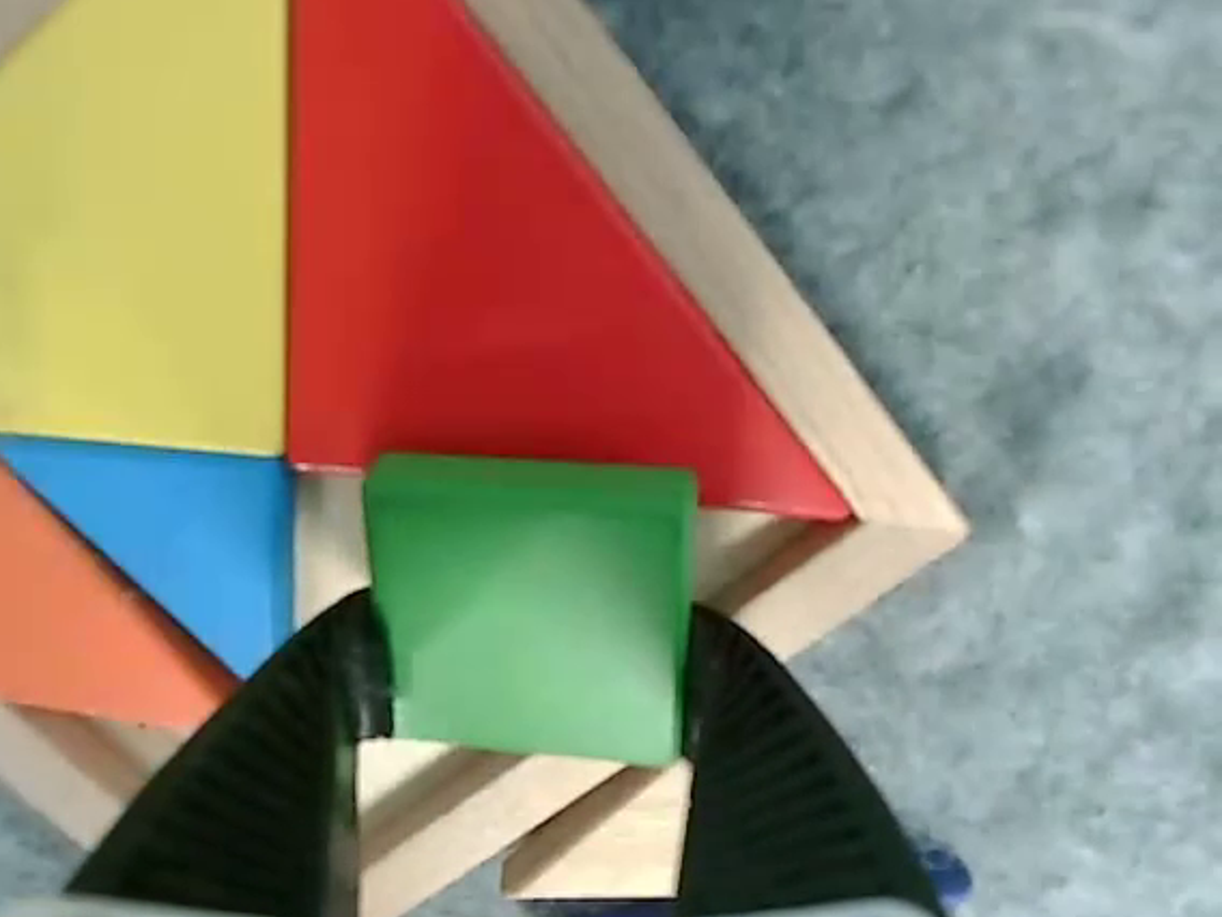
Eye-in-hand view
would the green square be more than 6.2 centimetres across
no

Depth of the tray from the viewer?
approx. 11.2 centimetres

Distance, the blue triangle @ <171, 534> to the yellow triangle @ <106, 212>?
approx. 3.8 centimetres

